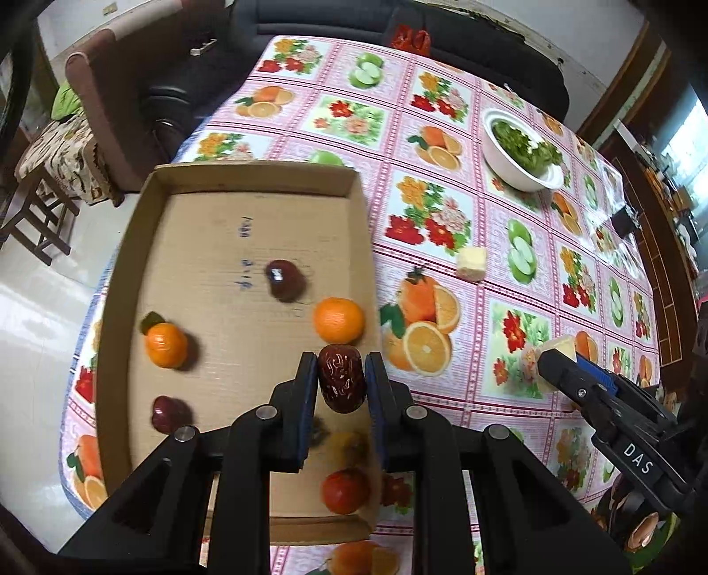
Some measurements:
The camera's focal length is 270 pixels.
1. how far past the spot at pixel [553, 378] is the tomato @ [345, 490], depth-wise
The tomato @ [345, 490] is farther from the camera than the spot at pixel [553, 378] by 2.5 cm.
2. Does the spot at pixel [200, 308] appear deeper in the image than the wrinkly red date @ [342, 384]?
Yes.
3. What's the distance to the cardboard tray @ [133, 248] from the camera position?
By my estimate, the cardboard tray @ [133, 248] is 19.0 cm from the camera.
4. Tell me the distance from the viewpoint to the spot at pixel [457, 494].
From the lens, the spot at pixel [457, 494] is about 4.6 cm away.
5. Where along the depth axis is the spot at pixel [532, 209], counting from the camera?
The spot at pixel [532, 209] sits 30.0 cm from the camera.
6. How far does the spot at pixel [455, 75] lie from the point of view of this shot?
The spot at pixel [455, 75] sits 32.9 cm from the camera.
7. closer one? the spot at pixel [301, 489] / the spot at pixel [435, 247]
Between the spot at pixel [301, 489] and the spot at pixel [435, 247], the one closer to the camera is the spot at pixel [301, 489].
